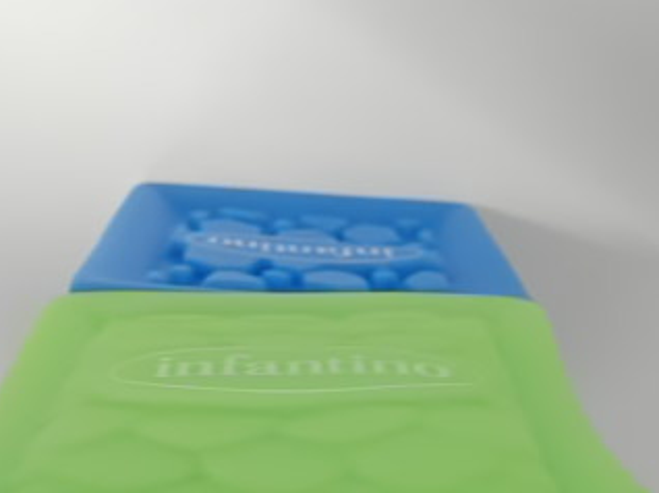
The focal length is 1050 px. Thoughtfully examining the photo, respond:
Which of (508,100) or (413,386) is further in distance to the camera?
(508,100)

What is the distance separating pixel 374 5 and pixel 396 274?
4.9 cm

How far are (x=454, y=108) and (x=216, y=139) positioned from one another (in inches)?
1.46

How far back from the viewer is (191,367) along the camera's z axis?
0.094 meters

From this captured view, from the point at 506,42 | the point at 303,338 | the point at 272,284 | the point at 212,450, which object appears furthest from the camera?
the point at 506,42

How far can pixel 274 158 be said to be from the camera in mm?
163

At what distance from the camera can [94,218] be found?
0.165m

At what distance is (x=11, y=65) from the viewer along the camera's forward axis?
15.9cm

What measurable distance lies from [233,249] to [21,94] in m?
0.050

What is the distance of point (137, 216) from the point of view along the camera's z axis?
0.470 ft

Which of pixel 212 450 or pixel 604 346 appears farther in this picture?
pixel 604 346

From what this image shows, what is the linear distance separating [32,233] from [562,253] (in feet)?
0.277

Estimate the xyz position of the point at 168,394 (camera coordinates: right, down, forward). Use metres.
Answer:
(-0.014, 0.013, 0.089)

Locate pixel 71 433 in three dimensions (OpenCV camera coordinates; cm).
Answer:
(-2.0, 1.5, 8.2)

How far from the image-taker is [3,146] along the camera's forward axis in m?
0.163

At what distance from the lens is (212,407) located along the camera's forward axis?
0.287 ft

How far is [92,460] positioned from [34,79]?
0.096 m

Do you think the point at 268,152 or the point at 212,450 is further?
the point at 268,152

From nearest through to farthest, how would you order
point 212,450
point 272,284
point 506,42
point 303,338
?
point 212,450
point 303,338
point 272,284
point 506,42

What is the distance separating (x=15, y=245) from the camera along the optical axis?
0.547 ft

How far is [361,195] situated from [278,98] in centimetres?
2.0

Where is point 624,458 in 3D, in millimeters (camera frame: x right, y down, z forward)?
(50, 36, 178)

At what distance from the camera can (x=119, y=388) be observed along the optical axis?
0.090 metres
